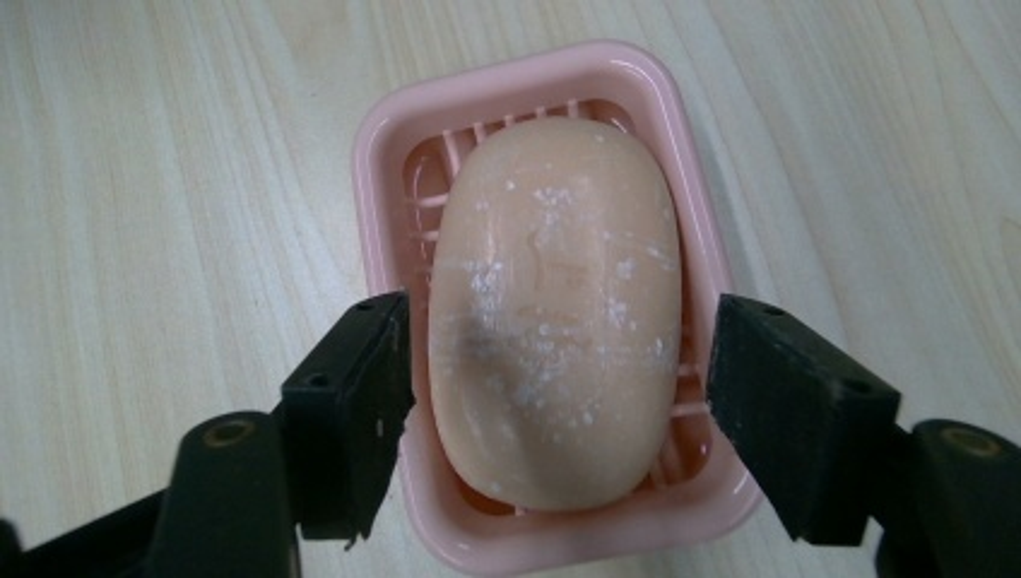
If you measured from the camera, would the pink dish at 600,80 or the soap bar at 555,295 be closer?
The soap bar
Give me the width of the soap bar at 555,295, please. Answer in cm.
5.5 centimetres
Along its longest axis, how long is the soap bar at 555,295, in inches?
3.4 inches
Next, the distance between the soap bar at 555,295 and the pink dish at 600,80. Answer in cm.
5.9 centimetres
